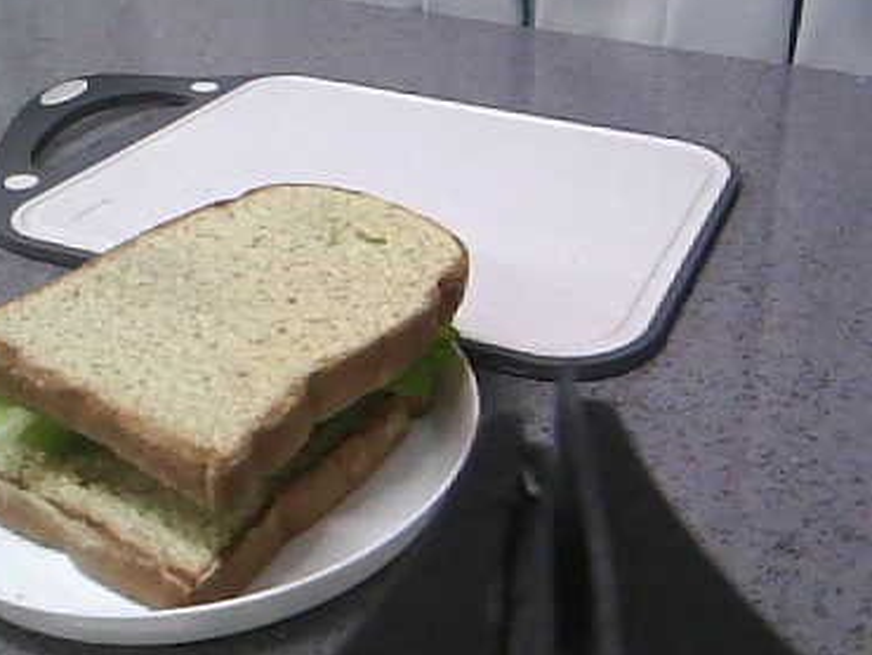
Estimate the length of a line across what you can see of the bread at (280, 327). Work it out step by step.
Actual size ≈ 13.8 cm
Endpoints: (77, 429), (456, 239)
Size in the image = √((456 - 77)² + (429 - 239)²) = 424 px
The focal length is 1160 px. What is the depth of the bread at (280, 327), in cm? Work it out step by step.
Distance from the camera = focal length × actual size / size in the image = 1160 × 13.8 / 424 = 37.8 cm
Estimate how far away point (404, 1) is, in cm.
89.2
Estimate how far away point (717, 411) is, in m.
0.434
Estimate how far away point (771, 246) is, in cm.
55.7
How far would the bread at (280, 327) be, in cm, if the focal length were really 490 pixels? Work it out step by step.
Distance from the camera = focal length × actual size / size in the image = 490 × 13.8 / 424 = 15.9 cm
